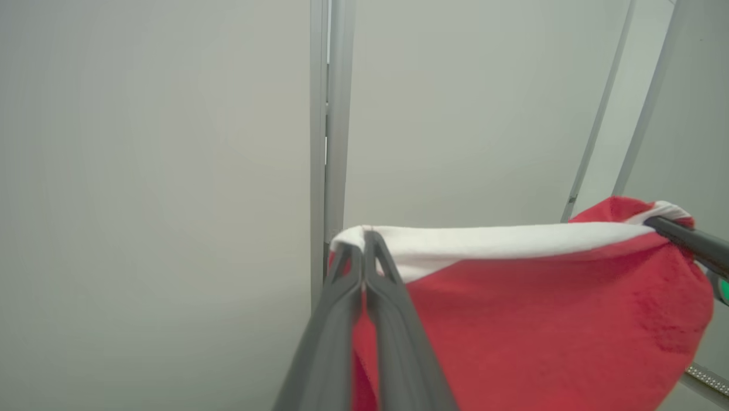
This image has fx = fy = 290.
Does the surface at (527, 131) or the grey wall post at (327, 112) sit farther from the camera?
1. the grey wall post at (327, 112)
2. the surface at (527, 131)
2.
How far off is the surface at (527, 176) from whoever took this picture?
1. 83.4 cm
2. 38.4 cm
1.
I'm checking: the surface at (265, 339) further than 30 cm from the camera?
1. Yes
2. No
1.
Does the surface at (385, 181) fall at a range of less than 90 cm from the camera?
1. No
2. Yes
2.
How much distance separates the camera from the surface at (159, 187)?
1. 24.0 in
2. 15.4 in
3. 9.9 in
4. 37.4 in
2.
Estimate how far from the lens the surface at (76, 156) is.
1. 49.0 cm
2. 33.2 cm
2.
